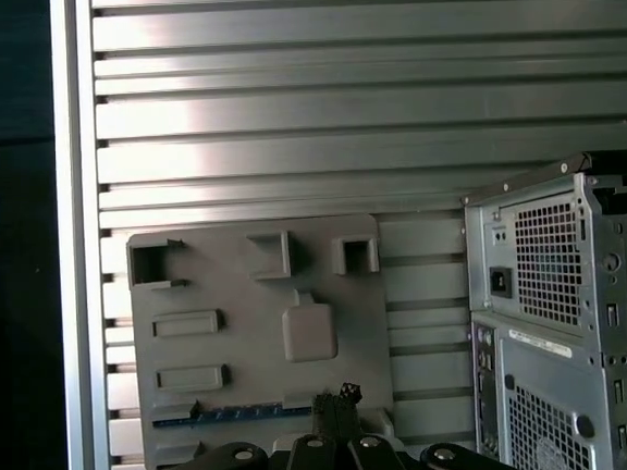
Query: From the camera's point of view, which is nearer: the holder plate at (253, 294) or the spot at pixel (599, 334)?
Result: The spot at pixel (599, 334)
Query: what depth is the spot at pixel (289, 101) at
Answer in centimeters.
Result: 38.7 cm
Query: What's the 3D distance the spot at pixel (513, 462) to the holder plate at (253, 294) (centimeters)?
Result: 23.6 cm
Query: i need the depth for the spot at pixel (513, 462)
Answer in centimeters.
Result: 31.0 cm
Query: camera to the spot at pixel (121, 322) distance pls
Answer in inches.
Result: 14.7 in
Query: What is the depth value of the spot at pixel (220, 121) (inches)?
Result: 15.1 in
